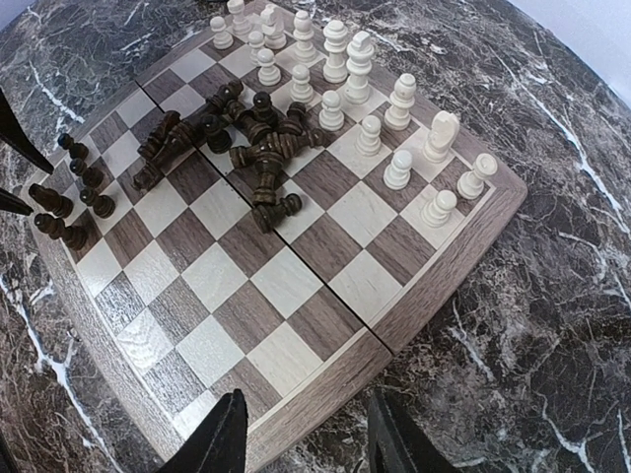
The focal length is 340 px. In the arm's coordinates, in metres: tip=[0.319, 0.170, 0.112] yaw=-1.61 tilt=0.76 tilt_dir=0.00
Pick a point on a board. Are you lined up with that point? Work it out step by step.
Board: pixel (209, 305)
Spot straight below the gripper: (313, 382)
Offset right in the image ≈ -0.059 m
Offset up in the image ≈ 0.041 m
Image right, in the arm's axes = (cos(yaw), sin(yaw)) = (cos(-1.61), sin(-1.61)) = (-0.039, -0.999)
Image up, in the arm's axes = (-sin(yaw), cos(yaw)) = (0.999, -0.039)
Move = offset right × image right + offset up × image up = -0.059 × (-0.039, -0.999) + 0.041 × (0.999, -0.039) = (0.043, 0.057) m
Target = tip + move = (0.319, 0.170) + (0.043, 0.057) = (0.362, 0.227) m
Distance to move = √(0.043² + 0.057²) = 0.071 m
Lined up (within 0.02 m)? 0.071 ≥ 0.02, so no
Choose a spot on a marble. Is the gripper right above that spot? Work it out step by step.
Marble: pixel (514, 379)
Spot straight below the gripper: (313, 382)
Offset right in the image ≈ 0.131 m
Offset up in the image ≈ -0.013 m
Image right, in the arm's axes = (cos(yaw), sin(yaw)) = (cos(-1.61), sin(-1.61)) = (-0.039, -0.999)
Image up, in the arm's axes = (-sin(yaw), cos(yaw)) = (0.999, -0.039)
Move = offset right × image right + offset up × image up = 0.131 × (-0.039, -0.999) + (-0.013) × (0.999, -0.039) = (-0.018, -0.130) m
Target = tip + move = (0.319, 0.170) + (-0.018, -0.130) = (0.301, 0.040) m
Distance to move = √((-0.018)² + (-0.130)²) = 0.131 m
Lined up (within 0.02 m)? 0.131 ≥ 0.02, so no
